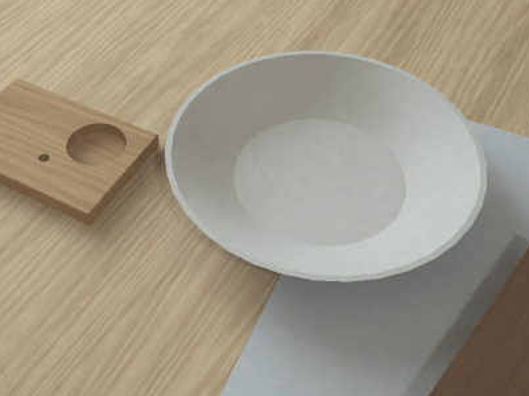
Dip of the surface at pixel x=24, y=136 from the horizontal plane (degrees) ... 0
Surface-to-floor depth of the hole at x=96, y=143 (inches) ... 0.3
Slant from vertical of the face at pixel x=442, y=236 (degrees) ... 55
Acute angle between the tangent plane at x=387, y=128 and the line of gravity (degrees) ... 63
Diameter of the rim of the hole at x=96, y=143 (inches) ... 1.3
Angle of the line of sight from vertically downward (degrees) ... 41
